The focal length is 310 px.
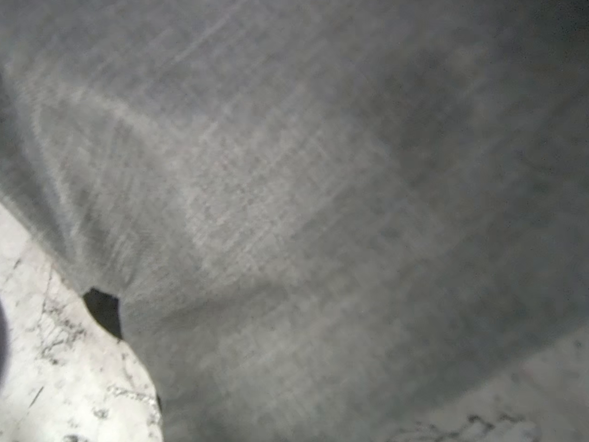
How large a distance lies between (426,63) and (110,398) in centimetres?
12.9

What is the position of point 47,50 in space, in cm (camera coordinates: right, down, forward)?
(-6.3, -4.1, 7.1)

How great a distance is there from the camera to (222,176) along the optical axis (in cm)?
6.9

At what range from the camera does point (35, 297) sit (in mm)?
101

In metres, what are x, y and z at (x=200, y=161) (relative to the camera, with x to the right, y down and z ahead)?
(-0.022, -0.013, 0.069)

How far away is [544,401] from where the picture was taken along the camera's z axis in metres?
0.09

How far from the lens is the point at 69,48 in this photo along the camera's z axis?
7.1 cm

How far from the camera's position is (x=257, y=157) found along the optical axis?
0.225ft

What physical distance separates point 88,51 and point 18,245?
0.255 feet

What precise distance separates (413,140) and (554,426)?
0.08 meters

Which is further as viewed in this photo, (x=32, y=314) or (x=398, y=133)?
(x=32, y=314)

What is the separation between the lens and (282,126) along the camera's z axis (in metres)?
0.07

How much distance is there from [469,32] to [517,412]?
0.09 metres

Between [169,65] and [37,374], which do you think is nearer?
[169,65]

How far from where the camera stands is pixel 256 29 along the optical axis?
0.07m

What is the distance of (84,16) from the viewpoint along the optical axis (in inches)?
2.78

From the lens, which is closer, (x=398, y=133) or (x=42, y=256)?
(x=398, y=133)

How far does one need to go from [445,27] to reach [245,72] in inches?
1.65

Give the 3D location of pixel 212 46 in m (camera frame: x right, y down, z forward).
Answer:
(-0.019, -0.036, 0.069)

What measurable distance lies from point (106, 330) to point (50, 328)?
0.03 meters

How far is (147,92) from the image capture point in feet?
0.23
